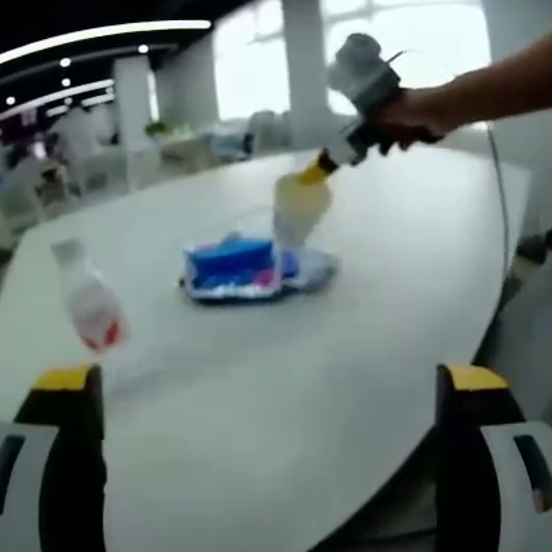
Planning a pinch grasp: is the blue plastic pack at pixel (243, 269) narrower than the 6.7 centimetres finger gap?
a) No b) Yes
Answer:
a) No
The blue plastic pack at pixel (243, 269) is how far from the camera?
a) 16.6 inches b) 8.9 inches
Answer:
a) 16.6 inches
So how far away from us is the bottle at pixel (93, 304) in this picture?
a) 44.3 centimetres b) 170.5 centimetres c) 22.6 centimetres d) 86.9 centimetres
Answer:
c) 22.6 centimetres
